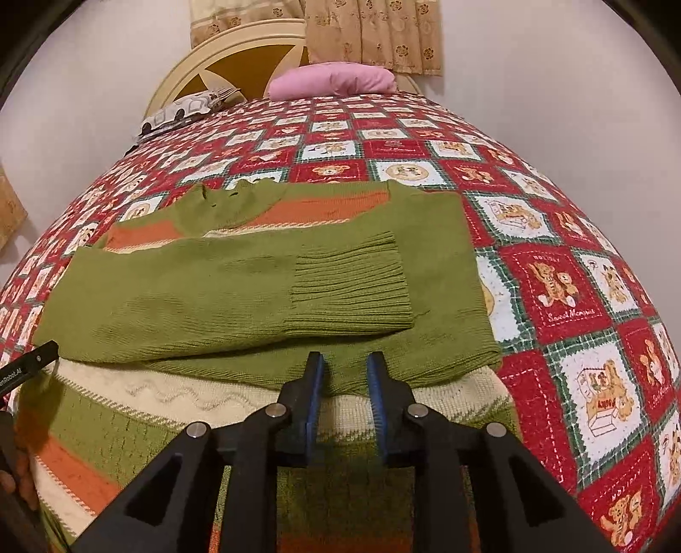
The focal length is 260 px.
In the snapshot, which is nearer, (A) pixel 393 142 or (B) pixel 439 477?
(B) pixel 439 477

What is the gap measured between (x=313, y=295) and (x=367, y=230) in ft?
0.216

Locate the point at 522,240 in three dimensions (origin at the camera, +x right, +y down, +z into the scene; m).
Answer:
(0.149, -0.045, 0.181)

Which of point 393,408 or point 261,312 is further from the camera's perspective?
point 261,312

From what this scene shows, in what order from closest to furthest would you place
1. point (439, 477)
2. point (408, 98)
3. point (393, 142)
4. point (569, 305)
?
point (439, 477) → point (569, 305) → point (393, 142) → point (408, 98)

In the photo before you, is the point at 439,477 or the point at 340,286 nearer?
the point at 439,477

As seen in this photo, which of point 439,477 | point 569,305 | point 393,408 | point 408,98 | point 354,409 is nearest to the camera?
point 439,477

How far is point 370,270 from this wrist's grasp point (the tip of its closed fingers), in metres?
0.055

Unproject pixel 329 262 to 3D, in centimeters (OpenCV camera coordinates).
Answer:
(-0.9, -1.9, 15.6)

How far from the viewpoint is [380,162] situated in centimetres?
27.7

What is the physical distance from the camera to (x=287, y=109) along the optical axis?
2.171ft

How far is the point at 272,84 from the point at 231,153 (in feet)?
2.406

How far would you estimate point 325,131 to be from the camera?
0.395 m

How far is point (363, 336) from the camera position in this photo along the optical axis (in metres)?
0.128

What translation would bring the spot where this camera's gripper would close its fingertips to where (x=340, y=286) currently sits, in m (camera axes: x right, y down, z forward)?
(-0.003, -0.041, 0.012)

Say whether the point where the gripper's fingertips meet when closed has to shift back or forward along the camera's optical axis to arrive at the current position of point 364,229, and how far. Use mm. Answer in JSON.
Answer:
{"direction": "forward", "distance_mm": 47}

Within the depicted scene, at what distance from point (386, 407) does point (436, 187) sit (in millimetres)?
224

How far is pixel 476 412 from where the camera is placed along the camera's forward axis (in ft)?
0.333

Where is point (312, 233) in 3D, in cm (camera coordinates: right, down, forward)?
(-2.2, -4.2, 18.0)

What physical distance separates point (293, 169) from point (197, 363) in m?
0.238

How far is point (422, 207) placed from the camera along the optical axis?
19.1cm

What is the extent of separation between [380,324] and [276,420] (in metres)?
0.070

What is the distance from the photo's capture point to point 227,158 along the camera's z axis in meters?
0.346

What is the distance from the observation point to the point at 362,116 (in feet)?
1.578

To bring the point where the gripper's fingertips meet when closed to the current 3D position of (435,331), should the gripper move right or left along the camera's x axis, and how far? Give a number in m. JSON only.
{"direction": "right", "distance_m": 0.046}

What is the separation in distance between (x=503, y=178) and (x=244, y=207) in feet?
0.966

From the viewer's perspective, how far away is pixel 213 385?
0.119m
